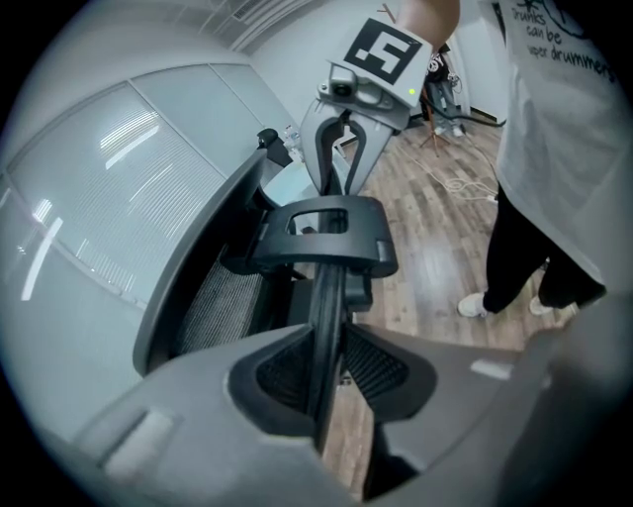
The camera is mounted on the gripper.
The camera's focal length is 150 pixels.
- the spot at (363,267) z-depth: 4.4 inches
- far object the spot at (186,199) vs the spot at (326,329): The spot at (186,199)
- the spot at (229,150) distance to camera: 45.4 inches
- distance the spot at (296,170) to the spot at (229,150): 31.3 inches
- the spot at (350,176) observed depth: 6.4 inches
